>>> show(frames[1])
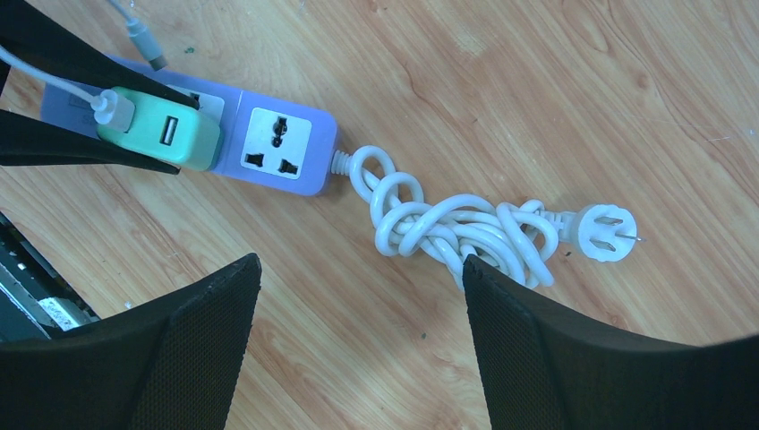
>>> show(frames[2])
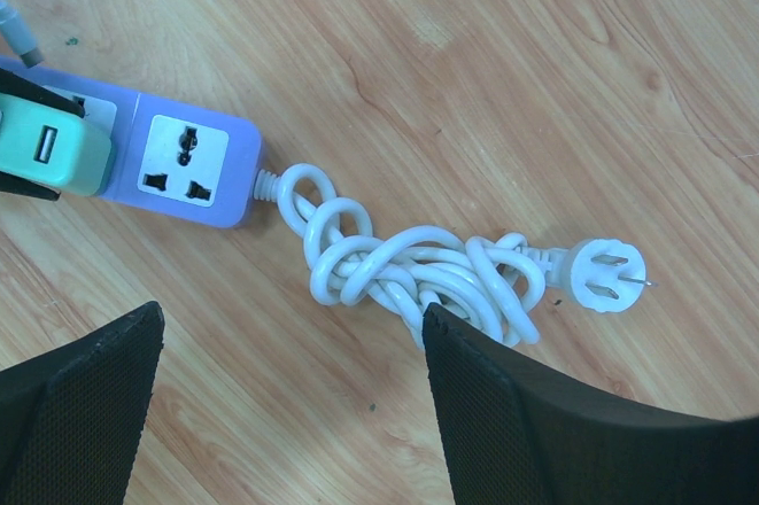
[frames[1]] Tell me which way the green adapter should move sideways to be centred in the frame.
Right.

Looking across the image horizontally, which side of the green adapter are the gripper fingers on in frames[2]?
Right.

